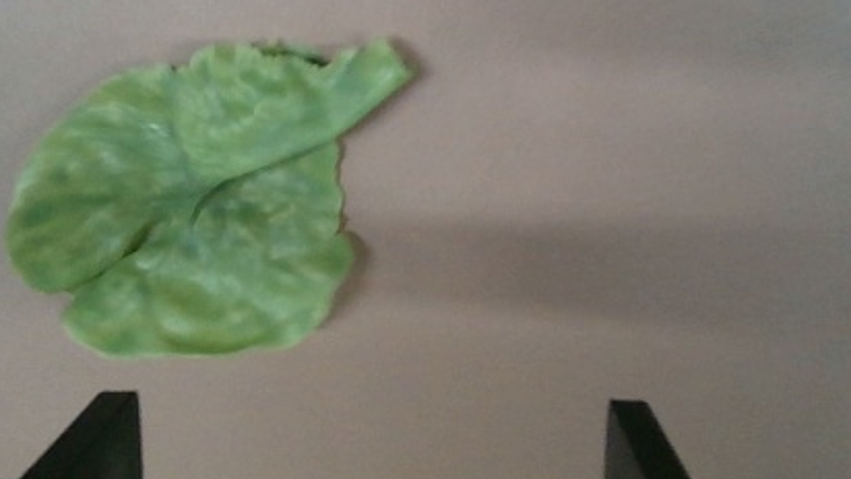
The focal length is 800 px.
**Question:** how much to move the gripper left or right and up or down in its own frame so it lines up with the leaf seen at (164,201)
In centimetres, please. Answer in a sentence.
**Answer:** Move the gripper 7.5 centimetres to the left and 3.3 centimetres up.

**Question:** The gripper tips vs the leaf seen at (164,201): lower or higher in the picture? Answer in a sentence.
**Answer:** The gripper tips are lower in the picture.

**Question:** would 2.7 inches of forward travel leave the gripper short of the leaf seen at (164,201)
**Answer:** yes

